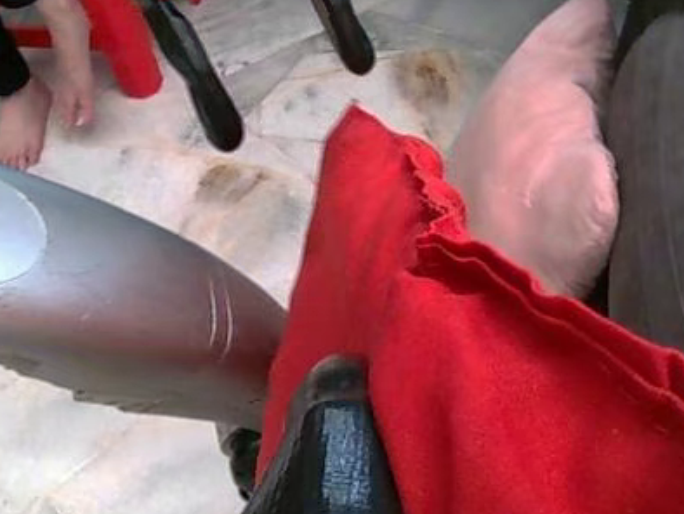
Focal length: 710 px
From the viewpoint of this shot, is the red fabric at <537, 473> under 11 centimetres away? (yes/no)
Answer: yes
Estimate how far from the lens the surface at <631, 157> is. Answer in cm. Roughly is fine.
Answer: around 65 centimetres
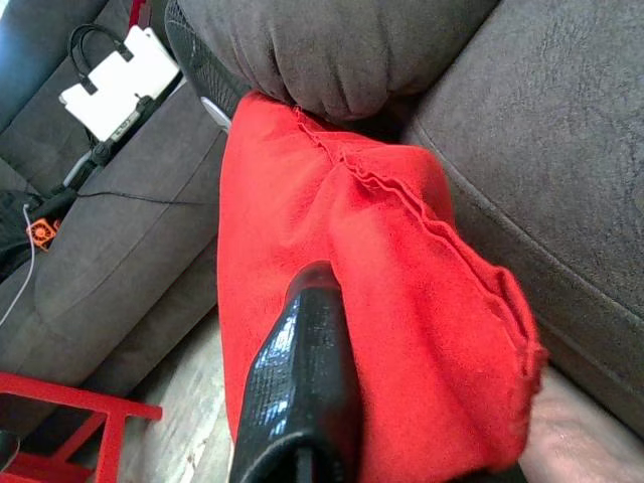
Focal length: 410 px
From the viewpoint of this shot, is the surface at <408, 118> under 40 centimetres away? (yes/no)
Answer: yes
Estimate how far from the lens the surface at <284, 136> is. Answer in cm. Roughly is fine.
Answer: around 22 centimetres
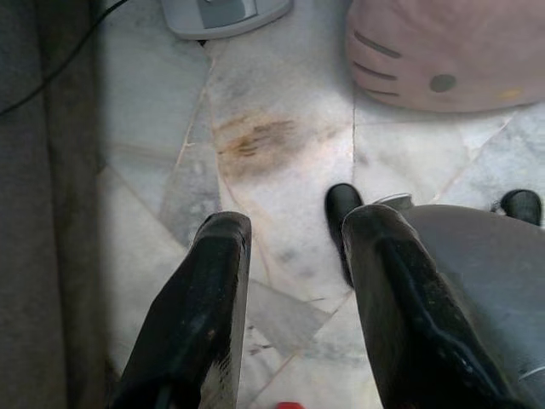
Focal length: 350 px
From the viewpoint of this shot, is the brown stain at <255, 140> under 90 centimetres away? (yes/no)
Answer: yes
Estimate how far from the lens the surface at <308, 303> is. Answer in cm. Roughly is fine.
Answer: around 65 centimetres
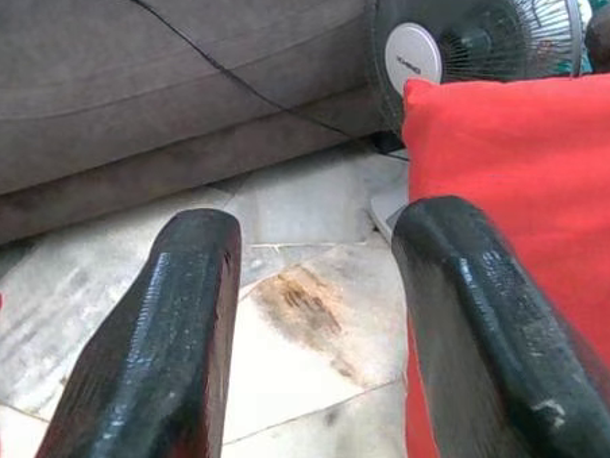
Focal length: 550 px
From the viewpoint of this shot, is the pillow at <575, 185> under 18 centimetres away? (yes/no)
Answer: no
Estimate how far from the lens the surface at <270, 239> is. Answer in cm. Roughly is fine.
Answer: around 99 centimetres
